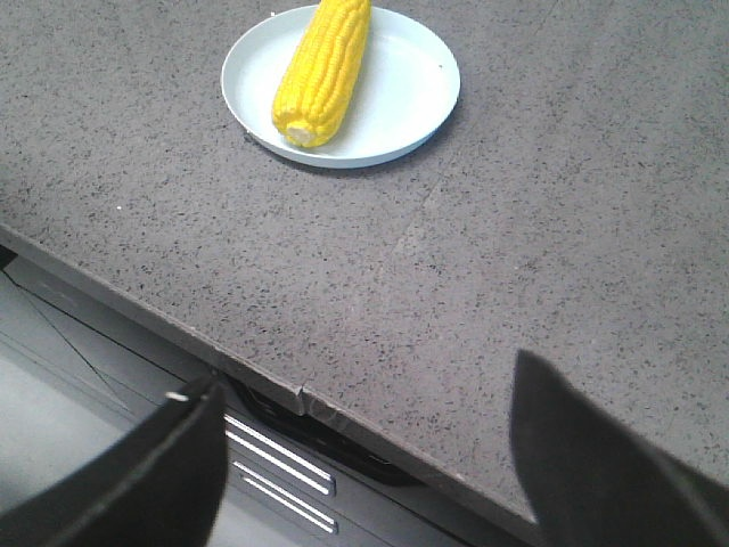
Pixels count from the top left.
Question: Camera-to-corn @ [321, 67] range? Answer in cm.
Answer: 40 cm

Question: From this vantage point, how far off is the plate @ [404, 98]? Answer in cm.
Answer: 45 cm

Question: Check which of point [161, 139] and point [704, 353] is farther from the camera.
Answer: Point [161, 139]

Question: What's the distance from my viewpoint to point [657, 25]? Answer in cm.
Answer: 52 cm

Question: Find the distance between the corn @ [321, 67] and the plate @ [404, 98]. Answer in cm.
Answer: 8 cm

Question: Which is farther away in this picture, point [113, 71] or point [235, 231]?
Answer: Point [113, 71]

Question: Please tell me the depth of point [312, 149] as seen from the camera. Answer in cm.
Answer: 41 cm

